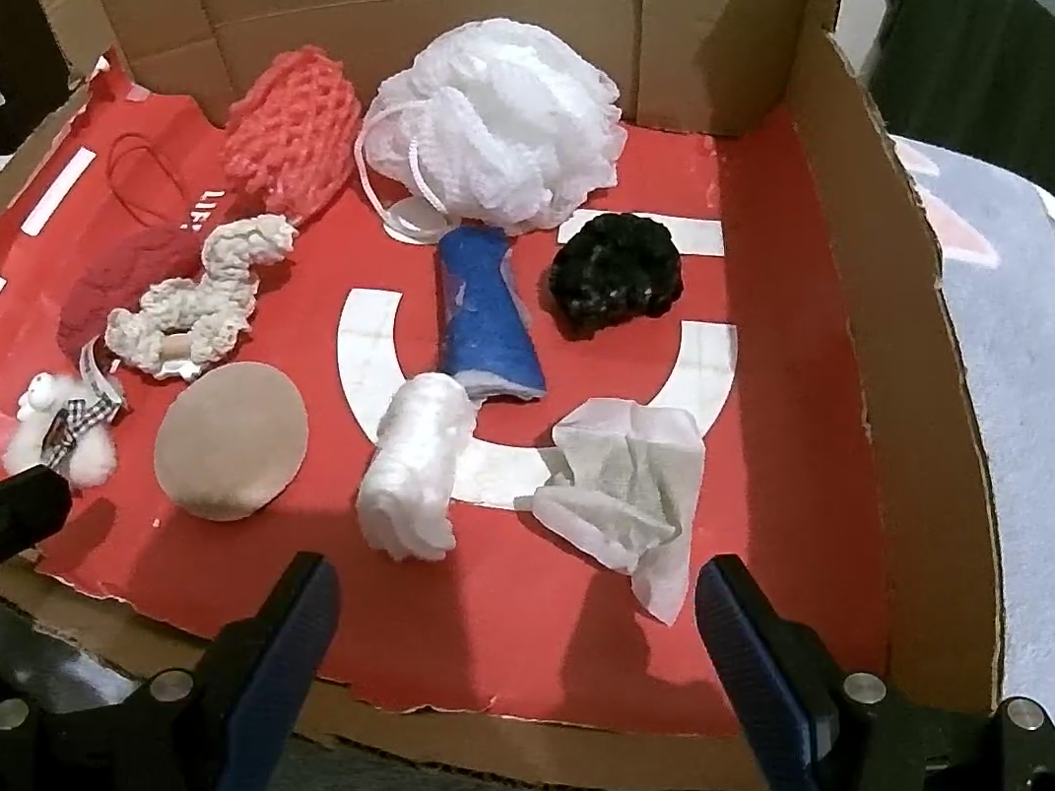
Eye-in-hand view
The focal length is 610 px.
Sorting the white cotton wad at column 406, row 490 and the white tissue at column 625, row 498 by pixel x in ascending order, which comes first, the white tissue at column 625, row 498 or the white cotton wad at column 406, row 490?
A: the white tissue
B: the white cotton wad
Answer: B
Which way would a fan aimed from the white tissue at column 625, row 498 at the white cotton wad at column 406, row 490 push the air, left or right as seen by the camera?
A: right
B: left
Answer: B
